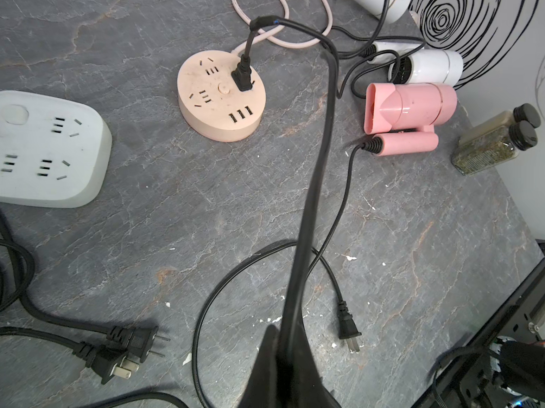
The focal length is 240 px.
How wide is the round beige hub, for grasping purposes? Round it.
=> 11 cm
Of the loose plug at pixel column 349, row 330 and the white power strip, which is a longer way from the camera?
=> The loose plug
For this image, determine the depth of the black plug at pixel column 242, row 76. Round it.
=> 29 cm
